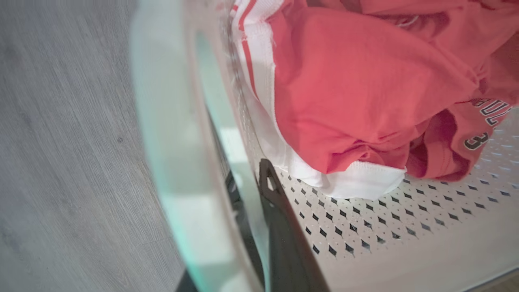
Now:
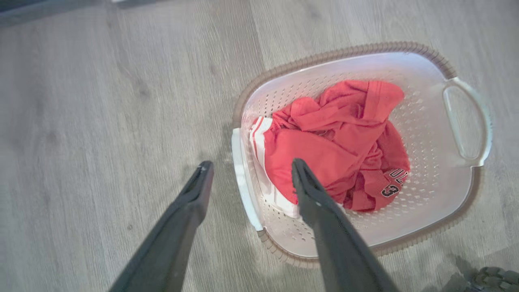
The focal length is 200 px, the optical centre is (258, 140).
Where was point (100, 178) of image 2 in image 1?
[77, 93]
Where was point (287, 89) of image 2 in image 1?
out of view
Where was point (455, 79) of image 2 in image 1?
out of view
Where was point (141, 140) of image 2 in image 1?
[110, 48]
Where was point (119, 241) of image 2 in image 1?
[112, 153]
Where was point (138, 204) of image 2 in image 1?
[123, 116]
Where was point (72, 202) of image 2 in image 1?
[54, 121]
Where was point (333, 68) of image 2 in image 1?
out of view
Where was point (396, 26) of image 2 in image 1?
out of view
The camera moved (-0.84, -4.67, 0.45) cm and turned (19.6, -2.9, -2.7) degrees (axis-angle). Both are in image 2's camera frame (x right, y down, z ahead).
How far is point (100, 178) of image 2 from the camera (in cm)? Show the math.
Same point in image 1: (77, 93)
Lens distortion: too large to triangulate
Depth ~ 36.3 cm
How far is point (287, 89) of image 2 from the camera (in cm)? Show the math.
Same point in image 1: out of view, so can't triangulate
Depth ~ 27.7 cm
